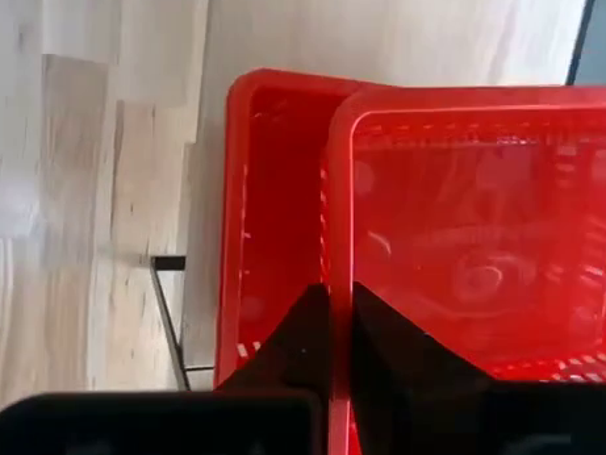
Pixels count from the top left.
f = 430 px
[request] distance camera the red baskets at (497, 216)
[a] 0.264 m [b] 0.186 m
[reply] b
[request] distance camera point (46, 220)
[a] 0.286 m [b] 0.652 m [c] 0.432 m [d] 0.986 m
[reply] a
[request] distance camera point (272, 15)
[a] 0.319 m [b] 0.156 m
[reply] a
[request] distance camera point (387, 418)
[a] 0.066 m [b] 0.138 m
[reply] a
[request] distance camera point (96, 134)
[a] 0.112 m [b] 0.070 m [c] 0.288 m [d] 0.180 m
[reply] c
[request] distance camera point (426, 380)
[a] 0.061 m [b] 0.131 m
[reply] a
